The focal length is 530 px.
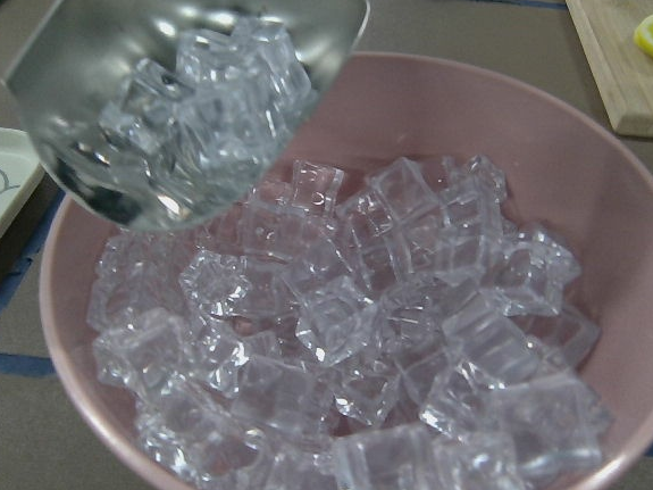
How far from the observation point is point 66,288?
16.3 centimetres

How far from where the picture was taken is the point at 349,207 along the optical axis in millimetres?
241

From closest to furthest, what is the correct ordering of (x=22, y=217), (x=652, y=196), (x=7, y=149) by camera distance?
(x=652, y=196)
(x=22, y=217)
(x=7, y=149)

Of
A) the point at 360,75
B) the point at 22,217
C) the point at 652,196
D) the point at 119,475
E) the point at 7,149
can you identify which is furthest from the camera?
the point at 7,149

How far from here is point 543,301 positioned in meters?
0.198

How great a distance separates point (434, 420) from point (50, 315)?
0.119 metres

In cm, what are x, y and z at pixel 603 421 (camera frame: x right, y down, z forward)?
(8.3, 5.3, 15.6)

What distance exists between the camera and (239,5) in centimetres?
20.9

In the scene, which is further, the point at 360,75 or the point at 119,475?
the point at 360,75

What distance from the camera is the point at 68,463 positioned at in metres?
0.213

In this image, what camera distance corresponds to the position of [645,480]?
213mm

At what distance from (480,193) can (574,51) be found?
0.271 metres

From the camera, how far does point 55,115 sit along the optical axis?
181 mm

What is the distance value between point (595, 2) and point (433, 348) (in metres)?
0.395

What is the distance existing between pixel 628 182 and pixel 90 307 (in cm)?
19.3

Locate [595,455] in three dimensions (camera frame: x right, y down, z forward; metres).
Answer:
(0.075, 0.059, 0.145)

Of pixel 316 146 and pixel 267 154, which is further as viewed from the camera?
pixel 316 146

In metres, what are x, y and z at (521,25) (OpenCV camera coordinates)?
(0.164, -0.184, 0.447)

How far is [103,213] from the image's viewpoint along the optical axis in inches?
7.14

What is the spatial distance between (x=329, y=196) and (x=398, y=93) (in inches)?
2.17

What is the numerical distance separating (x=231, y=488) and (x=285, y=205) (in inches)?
5.20

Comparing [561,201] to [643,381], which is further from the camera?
[561,201]

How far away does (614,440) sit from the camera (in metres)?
0.148
